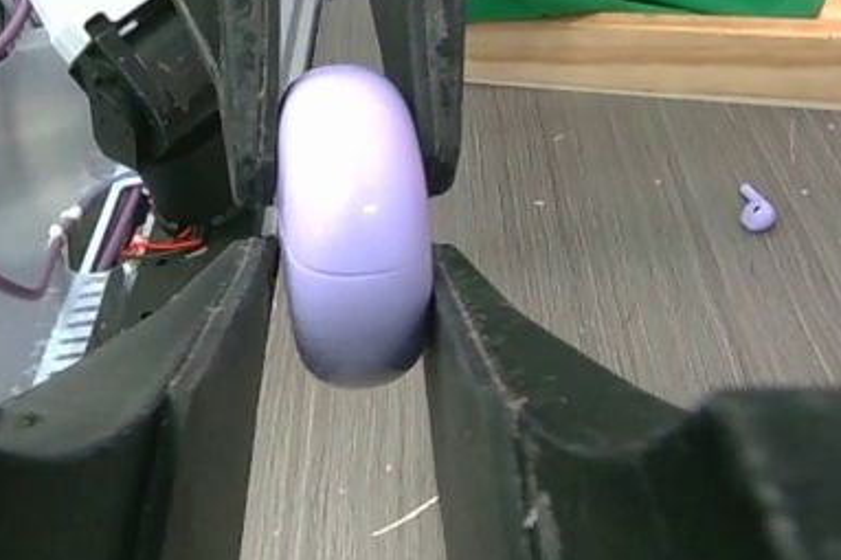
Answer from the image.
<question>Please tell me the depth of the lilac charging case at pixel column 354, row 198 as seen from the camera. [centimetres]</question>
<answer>11.4 centimetres</answer>
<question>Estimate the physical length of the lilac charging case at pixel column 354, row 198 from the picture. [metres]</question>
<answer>0.046 metres</answer>
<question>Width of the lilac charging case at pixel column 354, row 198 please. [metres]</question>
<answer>0.020 metres</answer>
